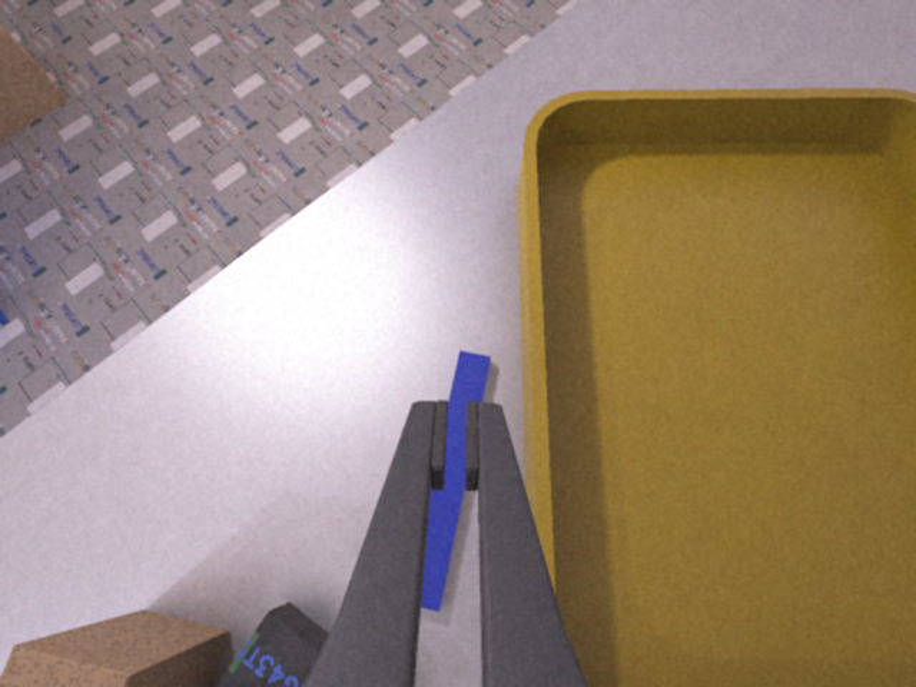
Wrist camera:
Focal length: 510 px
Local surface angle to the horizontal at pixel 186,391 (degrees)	0
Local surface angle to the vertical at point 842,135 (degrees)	1
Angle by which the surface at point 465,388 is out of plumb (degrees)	90
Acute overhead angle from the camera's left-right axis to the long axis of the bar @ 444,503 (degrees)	78
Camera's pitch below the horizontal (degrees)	71
